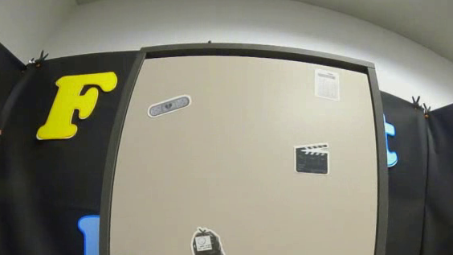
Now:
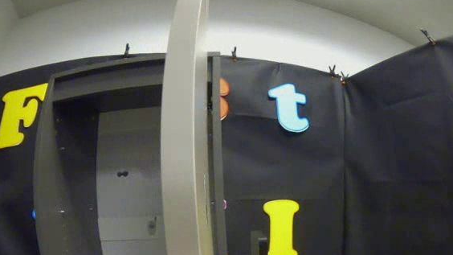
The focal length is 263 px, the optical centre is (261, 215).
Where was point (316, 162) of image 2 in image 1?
[401, 200]
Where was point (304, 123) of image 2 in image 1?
[394, 157]
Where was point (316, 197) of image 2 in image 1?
[396, 239]
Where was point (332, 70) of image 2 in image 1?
[415, 101]
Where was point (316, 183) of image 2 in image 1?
[400, 223]
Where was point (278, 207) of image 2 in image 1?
hidden
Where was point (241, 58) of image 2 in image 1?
hidden
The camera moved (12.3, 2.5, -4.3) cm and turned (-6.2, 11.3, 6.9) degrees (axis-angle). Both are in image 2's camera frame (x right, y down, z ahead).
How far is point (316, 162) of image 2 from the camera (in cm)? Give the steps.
In image 1: (401, 200)
Lens distortion: too large to triangulate
Estimated depth ≈ 113.0 cm
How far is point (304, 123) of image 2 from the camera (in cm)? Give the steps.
In image 1: (394, 157)
Lens distortion: too large to triangulate
Estimated depth ≈ 107.7 cm
